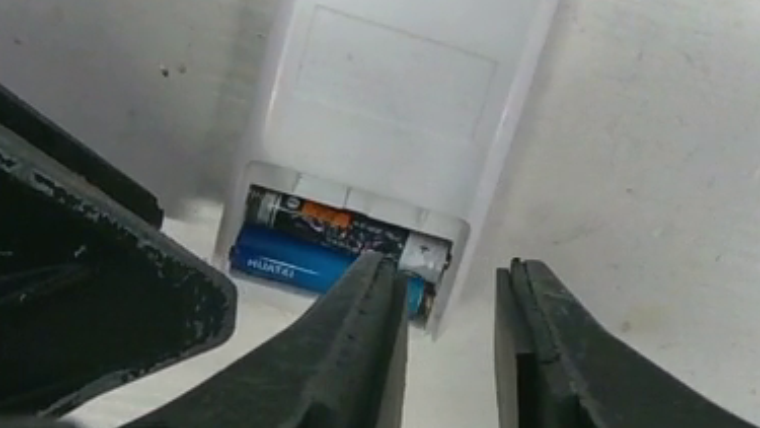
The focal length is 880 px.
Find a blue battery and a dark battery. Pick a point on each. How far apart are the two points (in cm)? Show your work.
Blue battery: at (272, 256), depth ≈ 19.1 cm
Dark battery: at (319, 224), depth ≈ 18.9 cm
Offset across the image ≈ 1.3 cm
Depth offset = 19.1 - 18.9 = 0.2 cm
Straight-line distance = √(offset across the image² + depth offset²) = √(1.3² + 0.2²) = 1.3 cm
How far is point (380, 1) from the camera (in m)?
0.173
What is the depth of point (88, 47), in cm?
19.2
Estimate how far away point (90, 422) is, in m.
0.216
